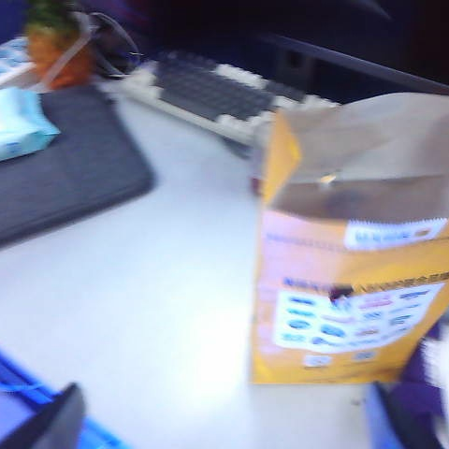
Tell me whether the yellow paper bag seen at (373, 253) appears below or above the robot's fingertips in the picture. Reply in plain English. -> The yellow paper bag seen at (373, 253) appears above the robot's fingertips in the picture.
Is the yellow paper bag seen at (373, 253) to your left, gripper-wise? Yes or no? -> No
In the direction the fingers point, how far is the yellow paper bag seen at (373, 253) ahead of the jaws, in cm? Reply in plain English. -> Along where the gripper points, the separation between its tips and the yellow paper bag seen at (373, 253) is 14.1 centimetres.
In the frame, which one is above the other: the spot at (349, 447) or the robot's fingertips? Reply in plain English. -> In the frame, the robot's fingertips are above the spot at (349, 447).
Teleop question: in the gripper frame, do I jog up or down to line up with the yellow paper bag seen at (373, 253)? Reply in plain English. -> For pointing at the yellow paper bag seen at (373, 253), the required vertical shift in the gripper frame is down.
